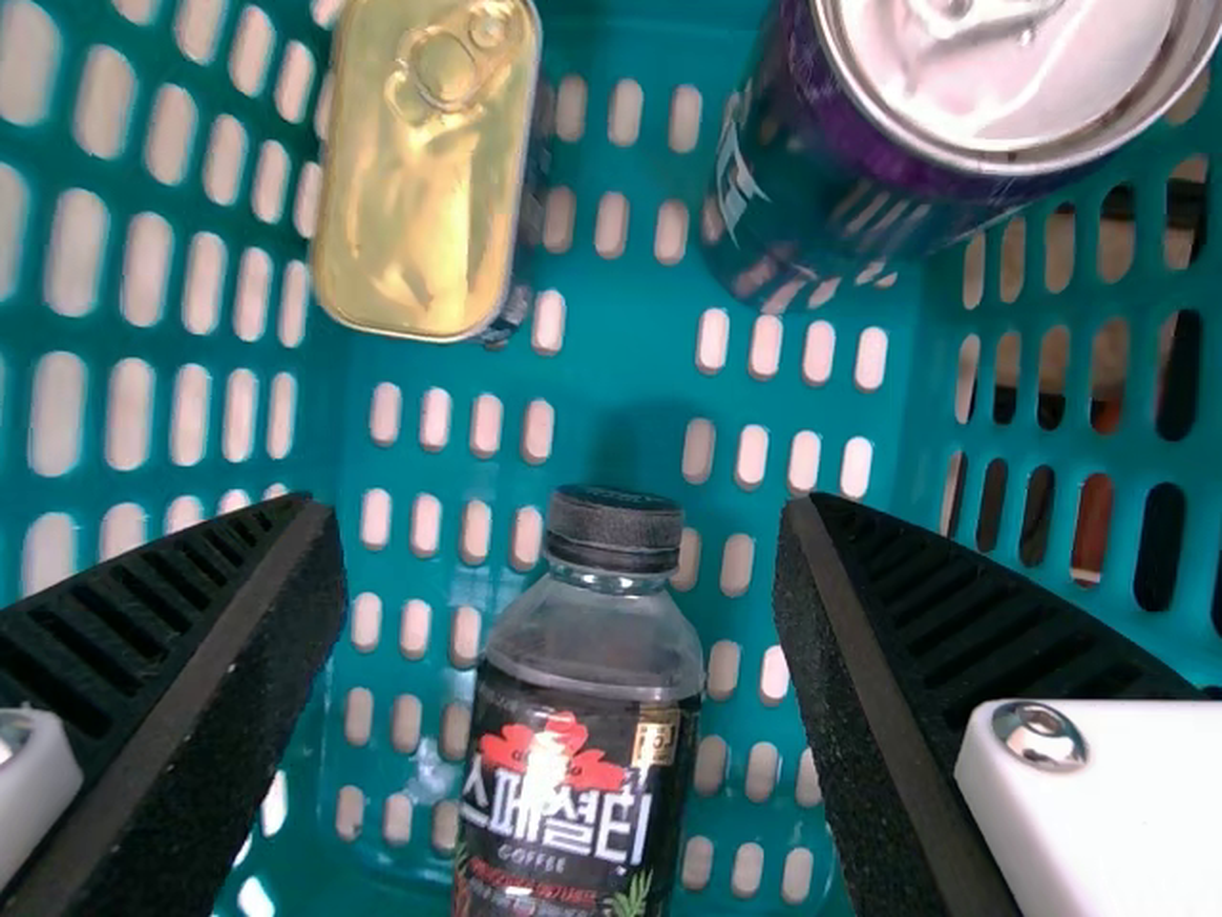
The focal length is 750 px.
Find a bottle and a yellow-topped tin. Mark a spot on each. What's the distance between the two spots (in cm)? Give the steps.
Bottle: at (585, 763), depth ≈ 19.2 cm
Yellow-topped tin: at (428, 161), depth ≈ 20.4 cm
Gap across the image ≈ 16.6 cm
Depth gap = 20.4 − 19.2 = 1.2 cm
Straight-line distance = √(gap across the image² + depth gap²) = √(16.6² + 1.2²) = 16.6 cm
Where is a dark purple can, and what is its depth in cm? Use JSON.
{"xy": [858, 174], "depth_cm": 11.2}
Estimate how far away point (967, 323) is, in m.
0.218
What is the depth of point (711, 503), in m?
0.256
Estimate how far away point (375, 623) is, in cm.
26.4
